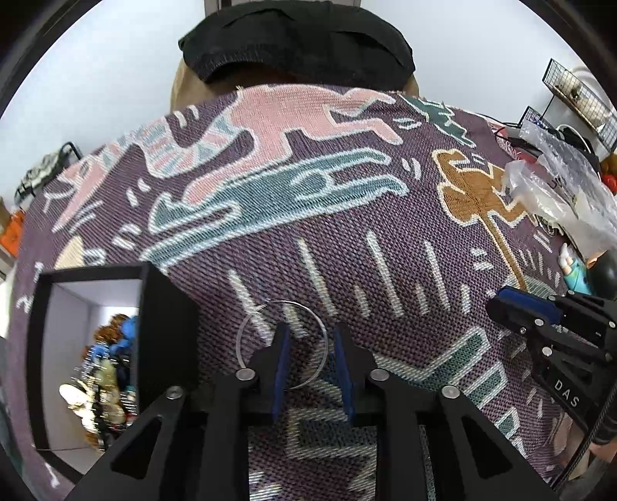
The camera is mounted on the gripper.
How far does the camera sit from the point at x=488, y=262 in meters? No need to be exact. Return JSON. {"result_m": 0.16}
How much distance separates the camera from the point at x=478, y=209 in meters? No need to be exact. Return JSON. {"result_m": 0.19}
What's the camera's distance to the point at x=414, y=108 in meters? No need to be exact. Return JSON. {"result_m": 0.25}
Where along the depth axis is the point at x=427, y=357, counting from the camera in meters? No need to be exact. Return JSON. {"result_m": 0.13}
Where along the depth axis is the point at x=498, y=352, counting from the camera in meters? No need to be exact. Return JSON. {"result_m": 0.13}
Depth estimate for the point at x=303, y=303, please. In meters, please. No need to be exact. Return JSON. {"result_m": 0.14}
